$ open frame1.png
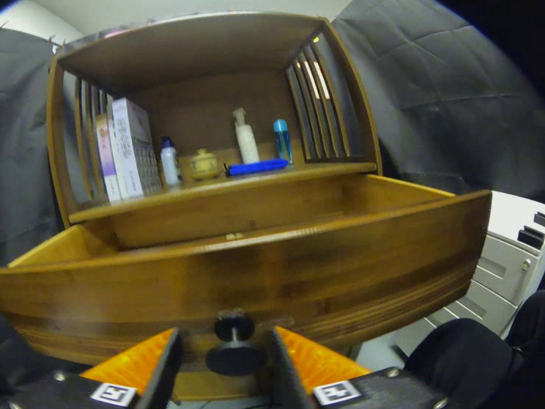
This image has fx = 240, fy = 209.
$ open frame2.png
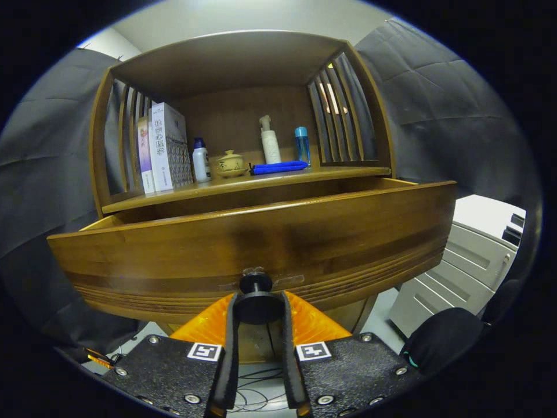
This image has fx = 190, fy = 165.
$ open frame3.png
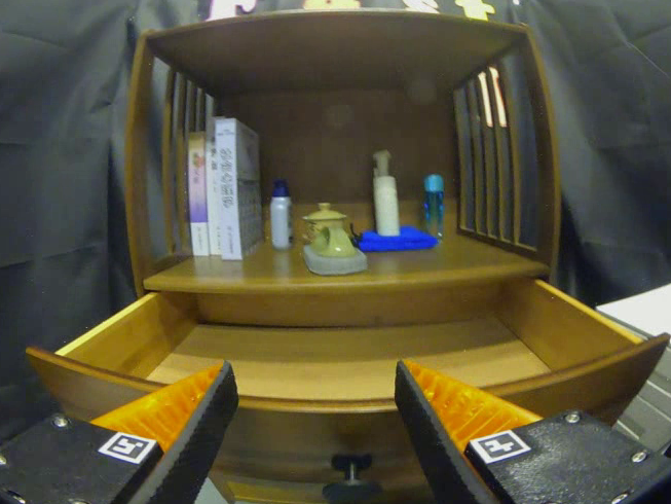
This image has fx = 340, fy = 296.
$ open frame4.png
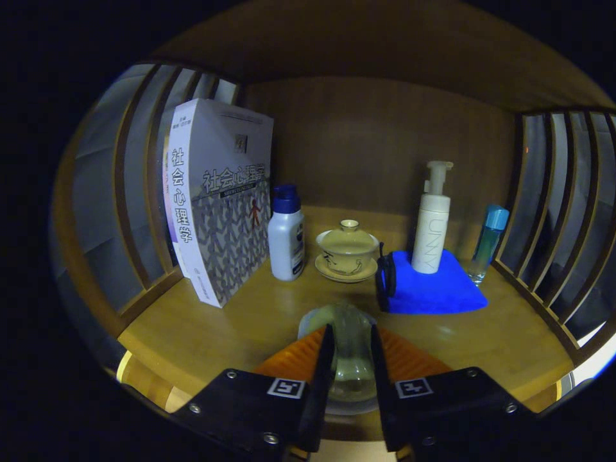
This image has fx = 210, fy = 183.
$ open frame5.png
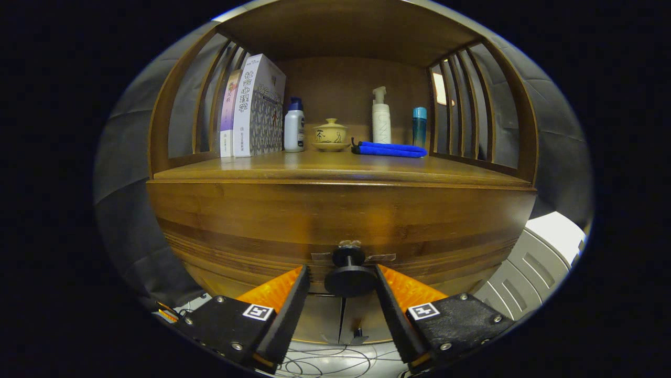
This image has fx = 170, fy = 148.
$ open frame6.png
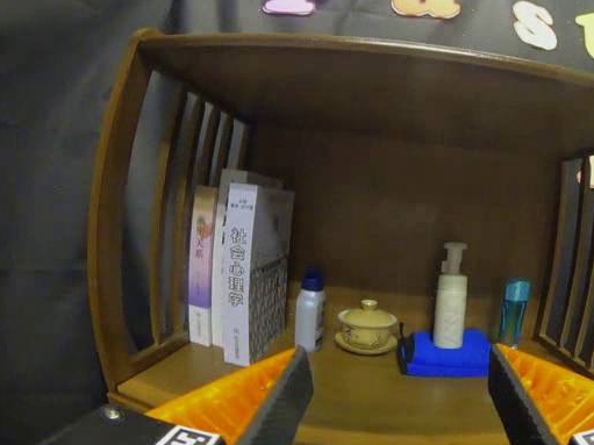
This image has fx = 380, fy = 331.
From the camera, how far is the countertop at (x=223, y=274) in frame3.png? 42.7 centimetres
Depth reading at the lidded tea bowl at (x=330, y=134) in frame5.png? 32.6 centimetres
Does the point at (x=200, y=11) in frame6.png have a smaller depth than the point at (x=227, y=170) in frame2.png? no
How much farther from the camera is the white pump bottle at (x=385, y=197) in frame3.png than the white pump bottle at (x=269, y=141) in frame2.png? 11.3 centimetres
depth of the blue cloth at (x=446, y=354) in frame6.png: 44.7 centimetres
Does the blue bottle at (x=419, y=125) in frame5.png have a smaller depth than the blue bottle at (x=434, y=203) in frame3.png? yes
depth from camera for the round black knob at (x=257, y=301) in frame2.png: 11.2 centimetres
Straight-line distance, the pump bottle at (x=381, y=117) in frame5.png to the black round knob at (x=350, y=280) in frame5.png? 36.7 centimetres
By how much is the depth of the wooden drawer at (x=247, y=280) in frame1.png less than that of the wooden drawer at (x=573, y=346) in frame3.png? 14.2 centimetres
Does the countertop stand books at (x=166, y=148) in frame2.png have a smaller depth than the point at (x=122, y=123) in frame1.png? yes
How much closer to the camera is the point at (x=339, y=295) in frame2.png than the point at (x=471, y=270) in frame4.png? 7.5 centimetres
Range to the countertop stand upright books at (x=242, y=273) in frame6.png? 42.0 centimetres
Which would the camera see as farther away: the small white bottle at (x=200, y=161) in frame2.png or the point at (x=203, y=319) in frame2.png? the small white bottle at (x=200, y=161) in frame2.png
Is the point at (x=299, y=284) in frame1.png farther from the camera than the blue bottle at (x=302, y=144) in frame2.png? no
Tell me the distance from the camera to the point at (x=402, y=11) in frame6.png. 95.7 centimetres
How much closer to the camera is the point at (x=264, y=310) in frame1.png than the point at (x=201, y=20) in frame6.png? 86.2 centimetres
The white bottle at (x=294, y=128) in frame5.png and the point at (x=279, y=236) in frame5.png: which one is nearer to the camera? the point at (x=279, y=236) in frame5.png
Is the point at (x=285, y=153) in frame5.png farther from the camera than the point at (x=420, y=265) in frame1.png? yes
